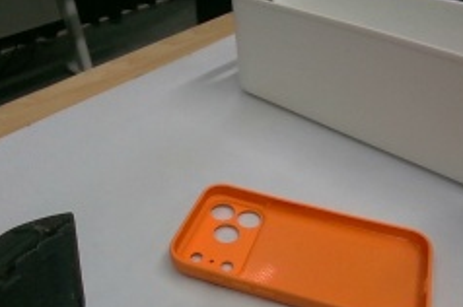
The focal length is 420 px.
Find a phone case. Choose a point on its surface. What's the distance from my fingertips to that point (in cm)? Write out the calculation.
Where the fingertips would meet: at (284, 244), depth ≈ 11.4 cm
Phone case: at (304, 257), depth ≈ 26.5 cm
Ahead = object depth - fingertip depth = 26.5 - 11.4 = 15.1 cm
Right of the fingertips ≈ 2.5 cm
Down from the fingertips ≈ 1.8 cm
Total distance = √(ahead² + right² + down²) = √(15.1² + 2.5² + 1.8²) = 15.4 cm
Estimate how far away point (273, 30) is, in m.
0.342
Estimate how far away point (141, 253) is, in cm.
26.9
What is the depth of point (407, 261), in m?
0.263
